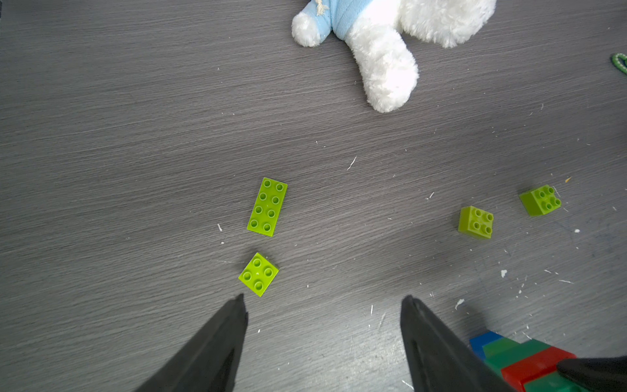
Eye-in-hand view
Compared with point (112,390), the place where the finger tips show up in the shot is higher.
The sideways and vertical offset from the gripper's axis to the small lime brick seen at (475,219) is 201 mm right and 73 mm down.
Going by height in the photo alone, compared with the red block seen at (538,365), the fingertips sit higher.
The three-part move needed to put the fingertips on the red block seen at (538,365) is 195 mm right, 132 mm down and 44 mm forward.
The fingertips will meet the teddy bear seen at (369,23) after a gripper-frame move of 66 mm right, 140 mm up and 291 mm forward.
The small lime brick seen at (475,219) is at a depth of 281 mm.
